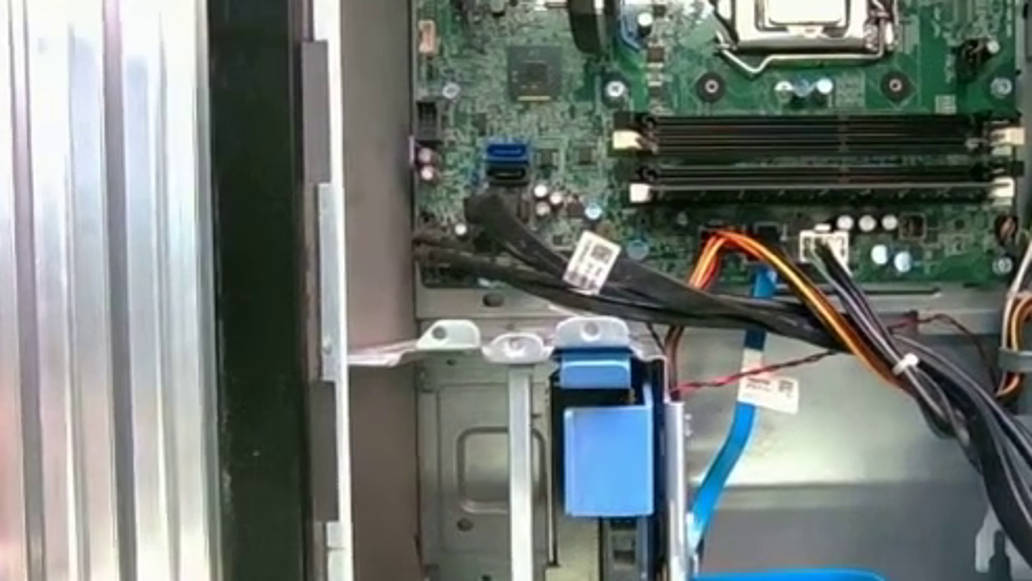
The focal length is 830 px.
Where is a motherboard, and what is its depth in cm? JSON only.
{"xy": [692, 28], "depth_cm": 33.3}
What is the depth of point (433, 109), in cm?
32.9
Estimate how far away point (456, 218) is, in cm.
33.3
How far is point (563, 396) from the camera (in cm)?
20.0
